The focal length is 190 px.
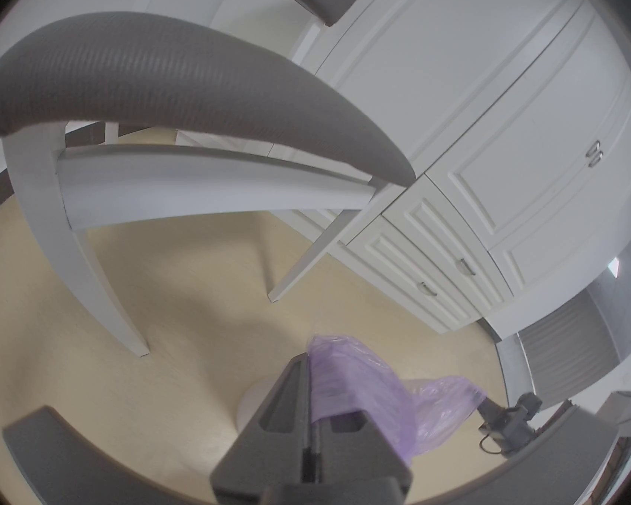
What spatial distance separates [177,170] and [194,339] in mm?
384

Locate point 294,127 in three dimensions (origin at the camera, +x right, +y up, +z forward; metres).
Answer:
(-0.009, 0.054, 0.075)

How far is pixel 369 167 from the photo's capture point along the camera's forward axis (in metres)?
0.144

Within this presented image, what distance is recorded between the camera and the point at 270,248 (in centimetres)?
61.2

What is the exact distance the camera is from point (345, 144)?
0.103 m

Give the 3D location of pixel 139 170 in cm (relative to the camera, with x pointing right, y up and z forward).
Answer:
(-7.8, 3.7, 6.3)

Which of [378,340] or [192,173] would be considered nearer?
[192,173]

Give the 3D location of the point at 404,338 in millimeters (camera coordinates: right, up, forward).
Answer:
(379, -360, 730)

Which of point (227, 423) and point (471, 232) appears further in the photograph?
point (471, 232)

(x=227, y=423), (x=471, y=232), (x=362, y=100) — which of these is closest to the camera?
(x=227, y=423)

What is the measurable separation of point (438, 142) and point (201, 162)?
0.578 meters

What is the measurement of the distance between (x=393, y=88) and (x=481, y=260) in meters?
0.644

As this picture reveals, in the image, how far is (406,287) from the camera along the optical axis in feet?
2.514

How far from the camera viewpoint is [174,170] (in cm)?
7.8

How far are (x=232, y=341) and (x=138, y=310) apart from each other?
216mm

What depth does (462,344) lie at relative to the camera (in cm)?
105.3

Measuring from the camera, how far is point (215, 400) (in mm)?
287

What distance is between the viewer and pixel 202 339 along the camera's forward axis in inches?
13.64

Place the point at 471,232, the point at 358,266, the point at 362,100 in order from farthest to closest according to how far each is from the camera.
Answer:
the point at 358,266 > the point at 471,232 > the point at 362,100

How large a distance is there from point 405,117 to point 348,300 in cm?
59.6

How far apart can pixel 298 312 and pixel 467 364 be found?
1260mm

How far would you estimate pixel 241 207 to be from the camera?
0.131 meters
